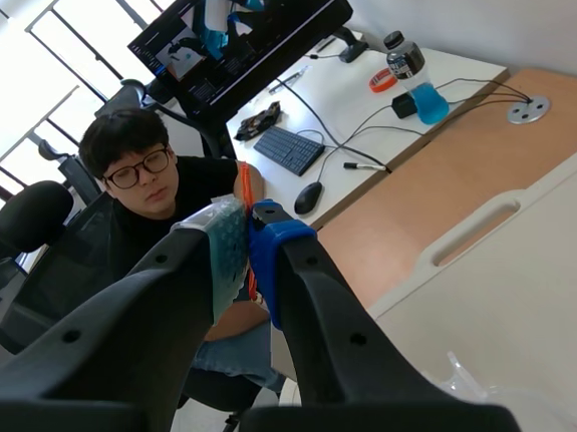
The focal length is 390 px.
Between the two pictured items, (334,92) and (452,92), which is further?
(334,92)

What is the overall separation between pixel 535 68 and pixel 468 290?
69.7 cm

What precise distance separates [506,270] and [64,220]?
4.586 ft

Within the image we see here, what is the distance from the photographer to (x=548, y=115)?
721 millimetres

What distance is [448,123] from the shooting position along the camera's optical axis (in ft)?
2.917

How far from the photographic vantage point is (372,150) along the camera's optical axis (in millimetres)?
988

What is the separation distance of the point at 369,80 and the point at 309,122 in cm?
23.8

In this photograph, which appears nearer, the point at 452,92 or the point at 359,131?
the point at 452,92

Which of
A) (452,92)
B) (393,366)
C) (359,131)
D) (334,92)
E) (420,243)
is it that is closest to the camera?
(393,366)

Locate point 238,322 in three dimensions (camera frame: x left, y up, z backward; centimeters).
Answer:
(14.0, -29.6, -110.2)

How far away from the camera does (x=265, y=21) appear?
1.193 metres

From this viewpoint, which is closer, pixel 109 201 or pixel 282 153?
pixel 282 153

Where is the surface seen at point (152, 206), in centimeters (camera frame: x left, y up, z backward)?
(32.4, 2.2, -93.0)

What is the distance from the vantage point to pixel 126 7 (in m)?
2.917

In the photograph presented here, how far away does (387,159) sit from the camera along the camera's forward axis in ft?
3.032

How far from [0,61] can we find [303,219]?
305.7cm

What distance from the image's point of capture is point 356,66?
4.559ft

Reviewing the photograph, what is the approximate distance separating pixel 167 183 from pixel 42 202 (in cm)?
62.2

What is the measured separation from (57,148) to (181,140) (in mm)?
1295

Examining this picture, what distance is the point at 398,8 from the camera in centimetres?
116.2

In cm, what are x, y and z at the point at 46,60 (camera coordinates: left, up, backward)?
(183.5, 118.1, -290.2)

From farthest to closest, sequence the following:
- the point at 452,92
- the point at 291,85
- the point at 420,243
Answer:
the point at 291,85 > the point at 452,92 > the point at 420,243

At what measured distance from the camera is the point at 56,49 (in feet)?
9.593
